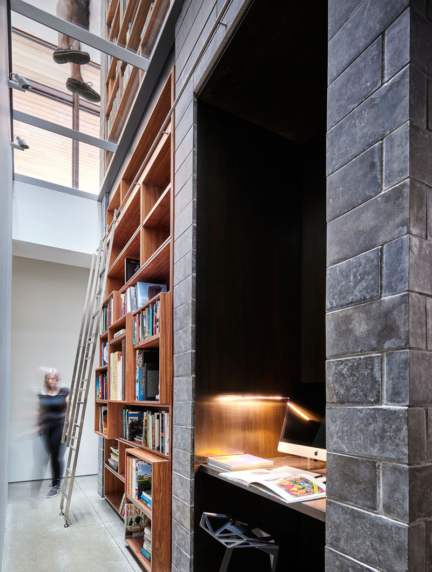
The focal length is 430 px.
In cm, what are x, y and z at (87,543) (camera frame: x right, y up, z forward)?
(-88, -175, 289)

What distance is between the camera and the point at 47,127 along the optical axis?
12.6 feet

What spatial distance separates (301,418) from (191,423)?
48 cm

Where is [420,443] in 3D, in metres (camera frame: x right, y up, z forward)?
(0.40, -0.31, 0.83)

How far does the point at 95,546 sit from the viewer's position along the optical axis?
2830mm

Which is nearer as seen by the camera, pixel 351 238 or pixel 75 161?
pixel 351 238

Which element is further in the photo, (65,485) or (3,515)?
(65,485)

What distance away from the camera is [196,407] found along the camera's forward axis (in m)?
1.91

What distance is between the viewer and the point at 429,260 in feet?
2.90

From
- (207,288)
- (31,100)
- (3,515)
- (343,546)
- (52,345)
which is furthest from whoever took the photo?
(52,345)

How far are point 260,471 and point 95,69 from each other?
3170 millimetres

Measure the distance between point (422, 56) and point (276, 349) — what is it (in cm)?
147

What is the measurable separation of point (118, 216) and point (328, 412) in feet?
10.2

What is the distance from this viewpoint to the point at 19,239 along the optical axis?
4.21 meters

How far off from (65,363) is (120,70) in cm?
345

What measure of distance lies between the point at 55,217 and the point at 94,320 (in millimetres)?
1174

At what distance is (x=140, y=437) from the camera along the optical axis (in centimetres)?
303

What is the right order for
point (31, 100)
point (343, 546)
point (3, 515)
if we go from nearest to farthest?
point (343, 546) → point (3, 515) → point (31, 100)

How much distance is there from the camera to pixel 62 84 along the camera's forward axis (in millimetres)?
3406

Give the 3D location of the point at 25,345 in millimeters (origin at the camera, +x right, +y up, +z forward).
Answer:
(-2281, -712, 5094)

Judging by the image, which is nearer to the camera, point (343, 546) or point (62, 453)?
point (343, 546)

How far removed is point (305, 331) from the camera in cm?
217

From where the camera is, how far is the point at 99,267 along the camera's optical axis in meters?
4.17
